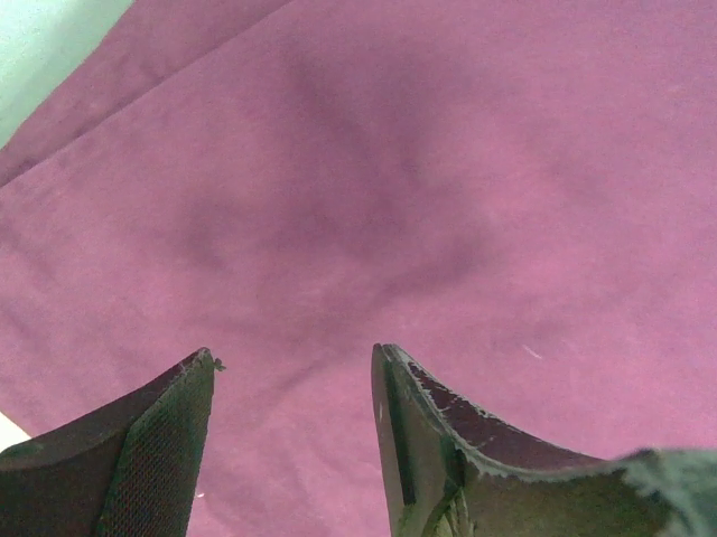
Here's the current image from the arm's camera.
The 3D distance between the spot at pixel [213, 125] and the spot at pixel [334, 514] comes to 17 centimeters.
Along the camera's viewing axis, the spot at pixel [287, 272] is 18 centimeters out.
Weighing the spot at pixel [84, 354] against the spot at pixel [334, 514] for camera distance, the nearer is the spot at pixel [84, 354].
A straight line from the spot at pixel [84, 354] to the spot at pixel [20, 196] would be 6 centimeters long.
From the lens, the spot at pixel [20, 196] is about 16 centimeters away.
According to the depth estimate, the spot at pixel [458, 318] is 19 centimeters from the camera.
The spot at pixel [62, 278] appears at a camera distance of 17 centimeters.
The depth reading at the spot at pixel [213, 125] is 16 centimeters.
